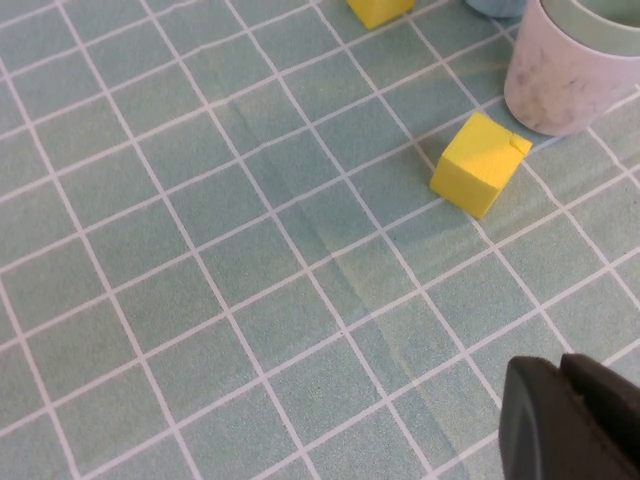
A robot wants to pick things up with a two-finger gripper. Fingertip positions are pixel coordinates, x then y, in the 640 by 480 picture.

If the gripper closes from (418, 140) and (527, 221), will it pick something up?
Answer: Yes

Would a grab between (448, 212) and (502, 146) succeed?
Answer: No

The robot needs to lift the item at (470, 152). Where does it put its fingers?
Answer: [[429, 149], [518, 204]]

